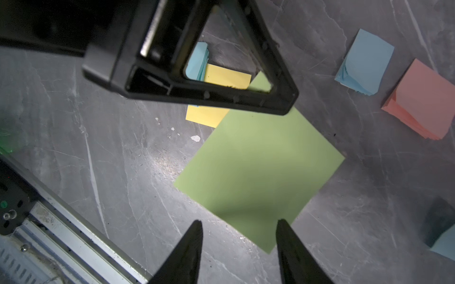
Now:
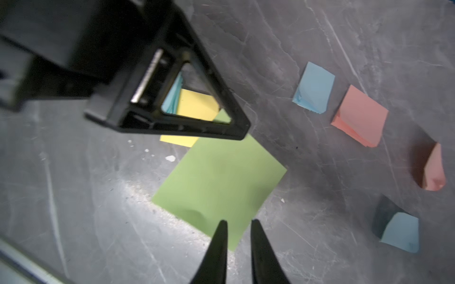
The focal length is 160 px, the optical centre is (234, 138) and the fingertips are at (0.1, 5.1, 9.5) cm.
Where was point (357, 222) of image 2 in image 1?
[400, 224]
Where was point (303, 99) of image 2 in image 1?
[349, 76]
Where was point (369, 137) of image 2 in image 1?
[432, 127]
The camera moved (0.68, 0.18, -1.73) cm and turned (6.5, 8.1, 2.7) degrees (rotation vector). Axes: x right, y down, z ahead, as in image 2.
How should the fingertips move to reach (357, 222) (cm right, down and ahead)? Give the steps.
Same point in image 1: (400, 224)
Lens distortion: small
Without the rotation = (400, 224) rotated by (-6.5, -8.1, -2.7) degrees = (371, 229)
Disparity in x = 371 - 357 = 14 px
Pixels from centre = 371 - 234 = 137 px
Depth = (focal length * move right - pixels from centre * move ahead) / disparity = (160 * 0.68 - 137 * (-1.73)) / 14 = (108.8 - (-237.01)) / 14 = 345.81 / 14 = 24.7 cm
Right of the camera ~ 18.9 cm
Down from the camera ~ 12.3 cm
Offset = (right, down, depth) - fingertips = (18.9, 12.3, 24.7) - (0.1, 5.1, 9.5) = (18.8, 7.2, 15.2) cm
Between the fingers? no
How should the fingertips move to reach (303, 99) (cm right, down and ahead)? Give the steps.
Same point in image 1: (349, 76)
Lens distortion: small
Without the rotation = (349, 76) rotated by (-6.5, -8.1, -2.7) degrees = (312, 96)
Disparity in x = 312 - 303 = 9 px, too small to triangulate
Depth by eye ~ 24.2 cm
Right of the camera ~ 10.3 cm
Down from the camera ~ -5.6 cm
Offset = (right, down, depth) - fingertips = (10.3, -5.6, 24.2) - (0.1, 5.1, 9.5) = (10.2, -10.7, 14.7) cm
Between the fingers? no
